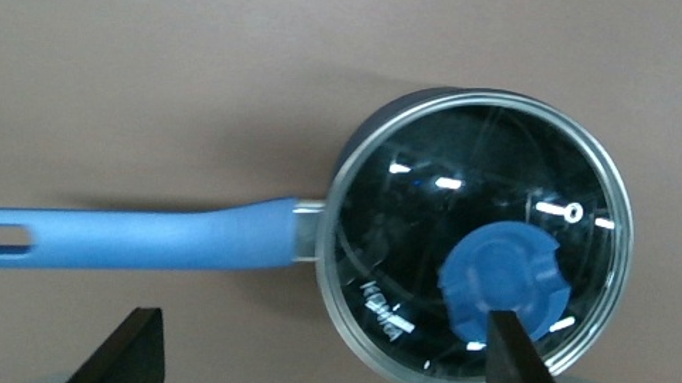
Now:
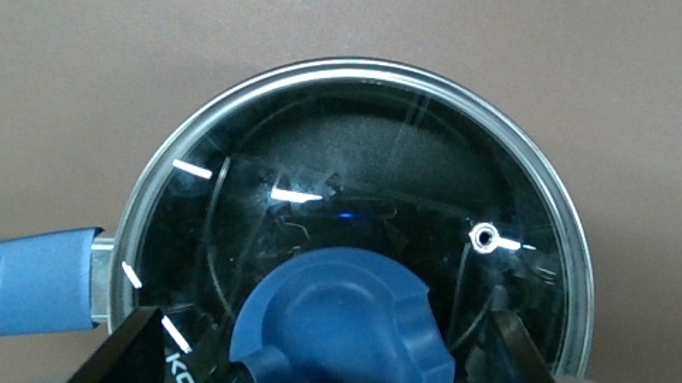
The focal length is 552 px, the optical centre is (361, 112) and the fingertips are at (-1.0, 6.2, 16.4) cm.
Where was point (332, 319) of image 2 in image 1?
[495, 262]
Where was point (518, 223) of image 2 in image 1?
[595, 201]
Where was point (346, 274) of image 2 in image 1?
[506, 236]
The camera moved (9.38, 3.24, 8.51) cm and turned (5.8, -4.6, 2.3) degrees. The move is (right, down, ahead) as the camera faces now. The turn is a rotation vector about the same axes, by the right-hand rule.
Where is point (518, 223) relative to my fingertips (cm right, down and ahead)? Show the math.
Match in image 1: (595, 201)
Lens distortion: small
Corrected for the turn = (595, 201) rotated by (-5.8, 4.6, -2.3) degrees = (660, 253)
Parallax in x = 660 - 518 = 142 px
Pixels from centre = 660 - 361 = 299 px
Depth = (focal length * move right - pixels from centre * move ahead) / parallax = (552 * 9.38 - 299 * 8.51) / 142 = (5177.76 - 2544.49) / 142 = 2633.27 / 142 = 18.5 cm
Right of the camera = (x - centre x) * depth / focal length = (518 - 361) * 18.5 / 552 = 5.3 cm
Down from the camera = (y - centre y) * depth / focal length = (223 - 112) * 18.5 / 552 = 3.7 cm
Offset = (right, down, depth) - fingertips = (5.3, 3.7, 18.5) - (-1.0, 6.2, 16.4) = (6.3, -2.5, 2.1) cm
If I closed now, would that point be between the fingertips? no
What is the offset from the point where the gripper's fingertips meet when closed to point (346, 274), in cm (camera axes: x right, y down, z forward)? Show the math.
Match in image 1: (506, 236)
Lens distortion: small
Corrected for the turn = (506, 236) rotated by (-5.8, 4.6, -2.3) degrees = (566, 293)
Parallax in x = 566 - 346 = 220 px
Pixels from centre = 566 - 361 = 205 px
Depth = (focal length * move right - pixels from centre * move ahead) / parallax = (552 * 9.38 - 205 * 8.51) / 220 = (5177.76 - 1744.55) / 220 = 3433.21 / 220 = 15.6 cm
Right of the camera = (x - centre x) * depth / focal length = (346 - 361) * 15.6 / 552 = -0.4 cm
Down from the camera = (y - centre y) * depth / focal length = (274 - 112) * 15.6 / 552 = 4.6 cm
Offset = (right, down, depth) - fingertips = (-0.4, 4.6, 15.6) - (-1.0, 6.2, 16.4) = (0.6, -1.6, -0.8) cm
If I closed now, would that point be between the fingertips? maybe
